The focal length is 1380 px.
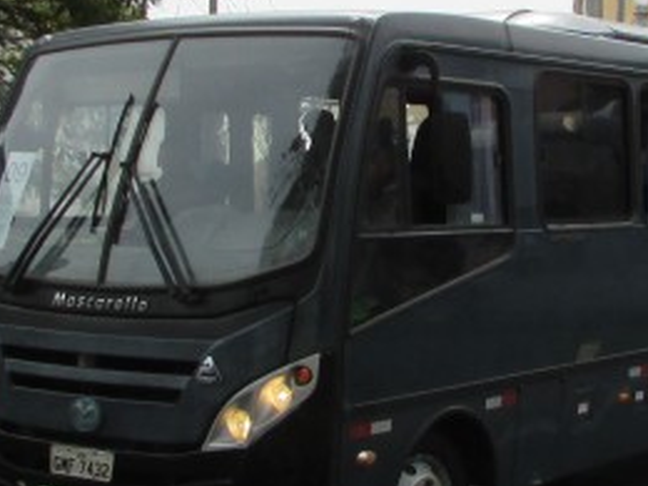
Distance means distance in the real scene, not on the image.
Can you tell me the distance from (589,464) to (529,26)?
258cm

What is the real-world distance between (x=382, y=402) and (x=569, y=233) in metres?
1.95

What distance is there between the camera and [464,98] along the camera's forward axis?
7043mm

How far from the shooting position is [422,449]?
6.77 metres

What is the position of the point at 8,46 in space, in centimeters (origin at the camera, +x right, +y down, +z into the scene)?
(-261, -164, 1158)

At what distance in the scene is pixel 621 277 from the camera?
26.9ft

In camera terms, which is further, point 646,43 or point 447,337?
point 646,43

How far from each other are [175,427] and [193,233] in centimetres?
88

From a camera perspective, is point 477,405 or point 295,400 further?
point 477,405

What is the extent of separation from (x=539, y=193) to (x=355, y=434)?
6.70 feet

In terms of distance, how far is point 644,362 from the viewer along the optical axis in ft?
27.8

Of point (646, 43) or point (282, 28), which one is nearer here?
point (282, 28)

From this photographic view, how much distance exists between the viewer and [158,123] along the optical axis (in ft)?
21.5

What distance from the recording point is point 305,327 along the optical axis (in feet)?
19.7

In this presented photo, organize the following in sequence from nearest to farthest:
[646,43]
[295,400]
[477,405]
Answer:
[295,400] < [477,405] < [646,43]

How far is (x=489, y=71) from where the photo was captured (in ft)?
23.7

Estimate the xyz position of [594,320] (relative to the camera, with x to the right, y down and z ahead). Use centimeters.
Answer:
(157, 45, 795)

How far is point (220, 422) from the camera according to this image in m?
5.90

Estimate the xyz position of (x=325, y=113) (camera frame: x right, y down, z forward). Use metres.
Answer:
(0.01, -0.59, 6.30)

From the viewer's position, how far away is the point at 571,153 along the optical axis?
7.85m

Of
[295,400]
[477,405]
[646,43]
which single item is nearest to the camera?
[295,400]

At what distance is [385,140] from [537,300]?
5.10 feet

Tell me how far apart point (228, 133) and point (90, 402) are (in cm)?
136
